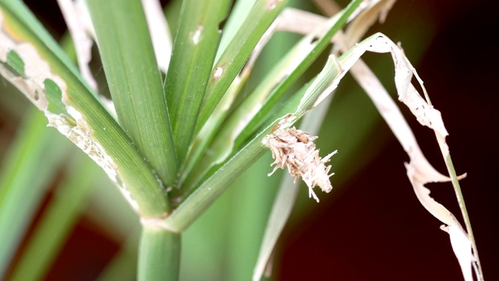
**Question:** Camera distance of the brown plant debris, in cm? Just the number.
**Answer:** 13.5

